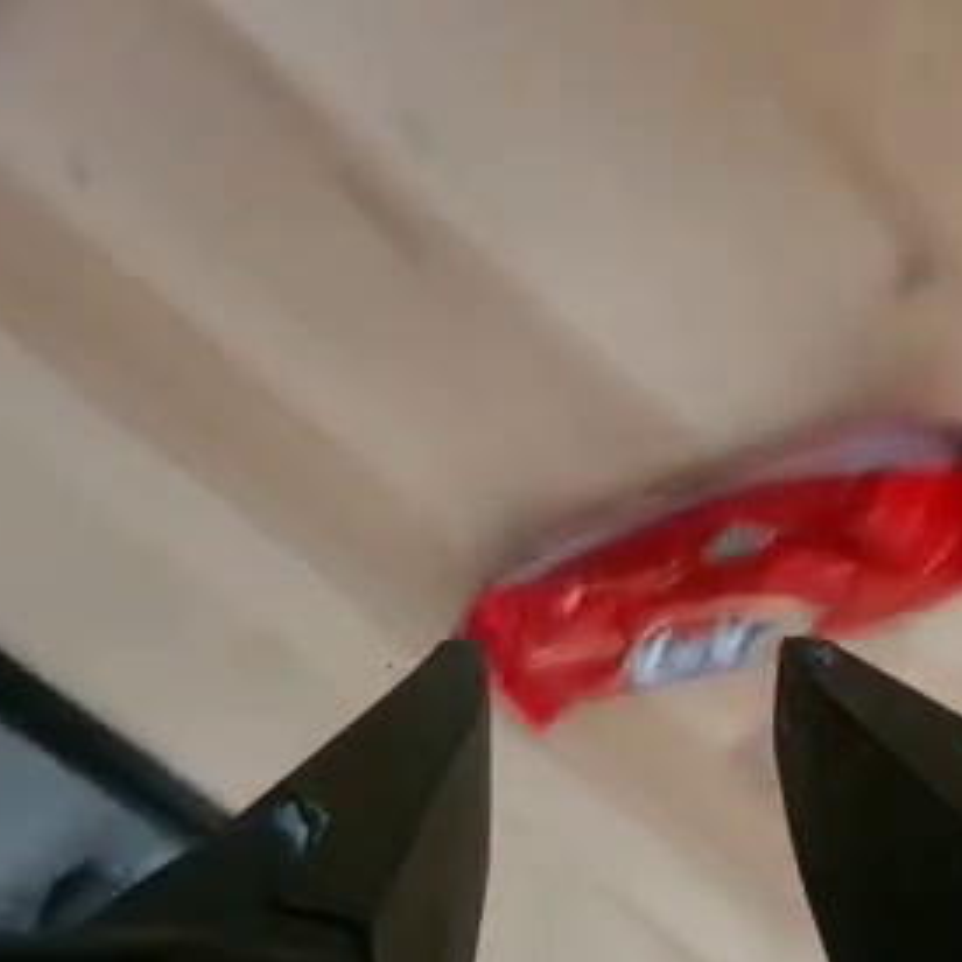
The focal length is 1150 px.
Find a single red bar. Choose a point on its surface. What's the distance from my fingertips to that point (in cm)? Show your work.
Where the fingertips would meet: at (666, 705), depth ≈ 10.9 cm
Single red bar: at (736, 571), depth ≈ 16.8 cm
Forward = object depth − fingertip depth = 16.8 − 10.9 = 5.9 cm
Right of the fingertips ≈ 1.6 cm
Down from the fingertips ≈ -0.9 cm
Distance = √(forward² + right² + down²) = √(5.9² + 1.6² + (-0.9)²) = 6.2 cm
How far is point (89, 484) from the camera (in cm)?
20.7
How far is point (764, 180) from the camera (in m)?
0.154
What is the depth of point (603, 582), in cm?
18.0
